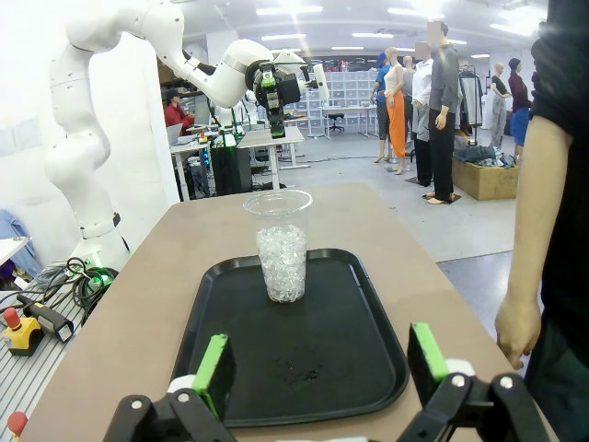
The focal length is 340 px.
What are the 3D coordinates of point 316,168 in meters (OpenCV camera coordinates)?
(0.394, -0.907, 4.716)

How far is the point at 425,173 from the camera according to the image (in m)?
3.501

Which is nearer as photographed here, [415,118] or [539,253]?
[539,253]

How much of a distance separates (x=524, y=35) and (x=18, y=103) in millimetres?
6900

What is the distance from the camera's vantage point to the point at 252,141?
289.8 centimetres

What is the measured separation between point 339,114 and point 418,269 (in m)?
5.760

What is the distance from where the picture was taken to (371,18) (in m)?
5.019

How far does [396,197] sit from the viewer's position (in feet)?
10.881

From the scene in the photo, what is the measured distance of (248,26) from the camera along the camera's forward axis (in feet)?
16.702

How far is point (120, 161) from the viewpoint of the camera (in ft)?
5.769

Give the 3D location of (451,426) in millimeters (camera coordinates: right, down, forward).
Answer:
(46, 55, 76)

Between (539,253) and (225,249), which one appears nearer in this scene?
(539,253)

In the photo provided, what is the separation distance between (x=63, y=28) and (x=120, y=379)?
2025mm

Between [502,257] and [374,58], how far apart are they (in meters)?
4.770

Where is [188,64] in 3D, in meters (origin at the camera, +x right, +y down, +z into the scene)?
(-0.243, -0.404, 0.722)

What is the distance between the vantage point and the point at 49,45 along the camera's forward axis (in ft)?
4.592

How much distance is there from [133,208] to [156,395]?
5.845ft

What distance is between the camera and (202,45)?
5.460 m

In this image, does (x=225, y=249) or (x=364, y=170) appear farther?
(x=364, y=170)

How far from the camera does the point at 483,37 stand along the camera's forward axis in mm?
4743

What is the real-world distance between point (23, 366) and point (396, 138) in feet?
13.853

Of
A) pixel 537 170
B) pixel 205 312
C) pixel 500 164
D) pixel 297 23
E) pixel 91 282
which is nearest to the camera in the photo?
pixel 537 170

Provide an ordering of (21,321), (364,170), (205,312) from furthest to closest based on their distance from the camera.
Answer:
(364,170) → (21,321) → (205,312)
